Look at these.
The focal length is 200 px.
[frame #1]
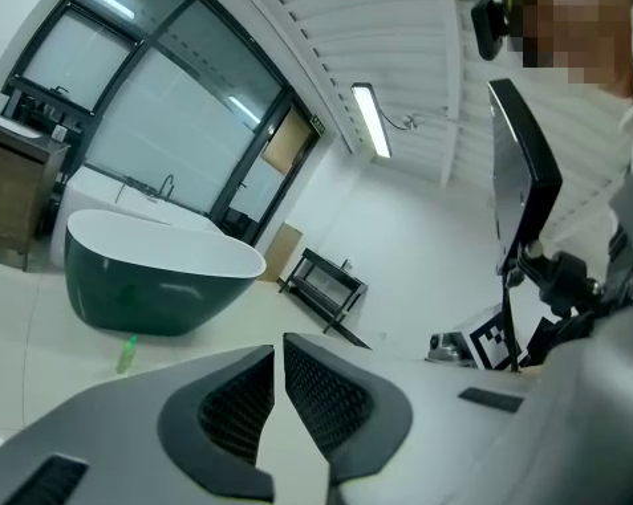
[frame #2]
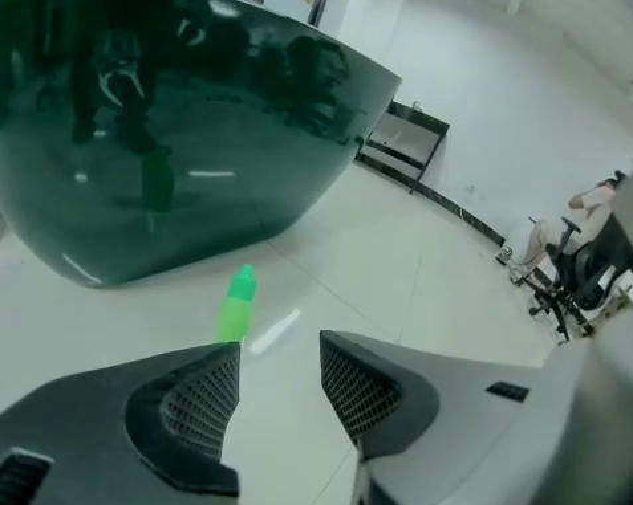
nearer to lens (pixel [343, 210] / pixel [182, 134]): Pixel [182, 134].
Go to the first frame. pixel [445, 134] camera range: 6.5 ft.
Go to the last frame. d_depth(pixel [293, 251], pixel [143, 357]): 1.3 ft.
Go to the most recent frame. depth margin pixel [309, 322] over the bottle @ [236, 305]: 0.8 ft.
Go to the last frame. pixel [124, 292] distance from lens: 1.0 ft.
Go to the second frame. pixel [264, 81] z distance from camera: 0.7 ft.
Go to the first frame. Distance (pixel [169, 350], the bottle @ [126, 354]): 1.2 ft.
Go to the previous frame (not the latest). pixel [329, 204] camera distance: 10.9 ft.
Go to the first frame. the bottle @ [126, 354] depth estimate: 1.9 ft.
